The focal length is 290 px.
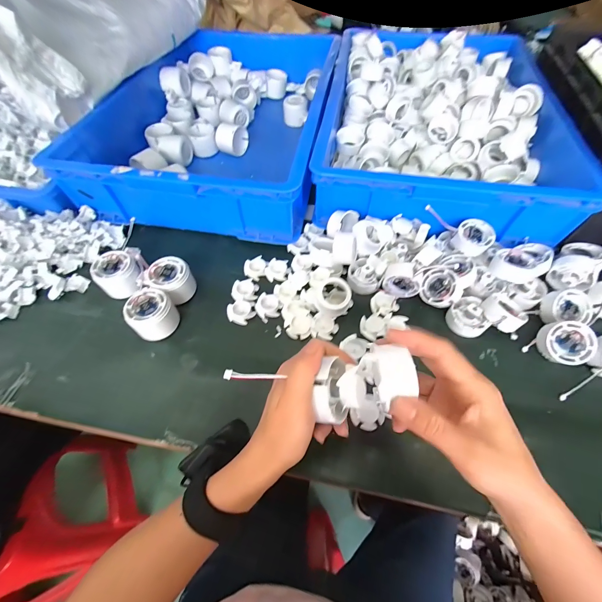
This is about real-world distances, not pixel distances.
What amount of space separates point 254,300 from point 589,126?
58.5cm

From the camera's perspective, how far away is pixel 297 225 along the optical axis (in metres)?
0.513

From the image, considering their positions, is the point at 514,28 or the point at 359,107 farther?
the point at 514,28

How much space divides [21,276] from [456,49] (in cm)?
95.5

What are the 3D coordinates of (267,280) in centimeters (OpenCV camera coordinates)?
(-5.5, -3.3, 47.8)

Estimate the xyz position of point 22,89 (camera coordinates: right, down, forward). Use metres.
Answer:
(-0.424, -0.322, 0.445)

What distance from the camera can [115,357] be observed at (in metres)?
0.402

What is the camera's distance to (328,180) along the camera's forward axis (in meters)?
0.441

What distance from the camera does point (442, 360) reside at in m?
0.222

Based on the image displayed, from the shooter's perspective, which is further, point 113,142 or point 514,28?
point 514,28

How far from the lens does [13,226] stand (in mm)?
471

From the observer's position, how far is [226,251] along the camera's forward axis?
51.1cm

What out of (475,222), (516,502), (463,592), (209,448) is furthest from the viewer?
(463,592)

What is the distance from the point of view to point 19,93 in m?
0.448

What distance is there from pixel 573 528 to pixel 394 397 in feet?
0.474

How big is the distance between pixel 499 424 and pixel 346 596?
0.449 m

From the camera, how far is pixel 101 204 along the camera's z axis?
1.690ft

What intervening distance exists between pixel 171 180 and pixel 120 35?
1.308ft

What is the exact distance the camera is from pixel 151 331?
1.267 ft

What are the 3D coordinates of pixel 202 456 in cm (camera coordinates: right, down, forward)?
(-9.1, 14.4, 27.2)

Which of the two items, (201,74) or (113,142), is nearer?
(113,142)

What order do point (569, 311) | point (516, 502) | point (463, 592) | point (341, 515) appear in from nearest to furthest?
point (516, 502)
point (569, 311)
point (463, 592)
point (341, 515)

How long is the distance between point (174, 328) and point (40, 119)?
16.29 inches
